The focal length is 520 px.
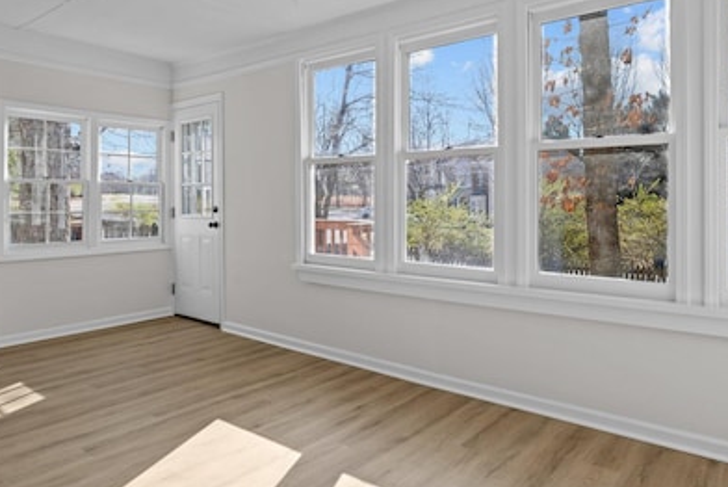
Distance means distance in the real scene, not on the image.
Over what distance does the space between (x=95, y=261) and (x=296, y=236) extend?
2.16 m

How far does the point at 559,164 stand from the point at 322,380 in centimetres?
215

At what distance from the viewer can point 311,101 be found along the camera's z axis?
4.31 metres

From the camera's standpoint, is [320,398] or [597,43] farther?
[320,398]

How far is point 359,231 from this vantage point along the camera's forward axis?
13.1ft

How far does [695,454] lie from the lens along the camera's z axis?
2.33m

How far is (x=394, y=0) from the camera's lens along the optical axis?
11.4ft

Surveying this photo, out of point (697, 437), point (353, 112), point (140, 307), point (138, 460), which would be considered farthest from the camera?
point (140, 307)

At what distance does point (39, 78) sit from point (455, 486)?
4805 millimetres

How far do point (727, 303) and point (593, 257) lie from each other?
2.26 ft

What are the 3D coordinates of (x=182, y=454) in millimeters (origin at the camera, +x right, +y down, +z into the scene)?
(-838, 1006, 2772)

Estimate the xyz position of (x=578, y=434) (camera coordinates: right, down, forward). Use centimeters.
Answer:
(114, 99, 264)

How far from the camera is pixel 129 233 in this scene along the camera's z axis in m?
5.63

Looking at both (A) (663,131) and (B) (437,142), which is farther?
(B) (437,142)

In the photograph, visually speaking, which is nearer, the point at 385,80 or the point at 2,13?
the point at 385,80

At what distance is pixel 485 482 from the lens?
7.50ft

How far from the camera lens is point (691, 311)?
7.46 ft

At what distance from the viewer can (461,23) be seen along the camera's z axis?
10.4 feet

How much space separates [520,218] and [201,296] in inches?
142

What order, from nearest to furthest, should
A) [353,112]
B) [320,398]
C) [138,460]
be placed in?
1. [138,460]
2. [320,398]
3. [353,112]

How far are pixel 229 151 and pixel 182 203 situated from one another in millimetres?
1034

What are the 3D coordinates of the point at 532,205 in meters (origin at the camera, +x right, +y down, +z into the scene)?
(1.00, -0.23, 2.93)

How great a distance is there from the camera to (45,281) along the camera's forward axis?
200 inches
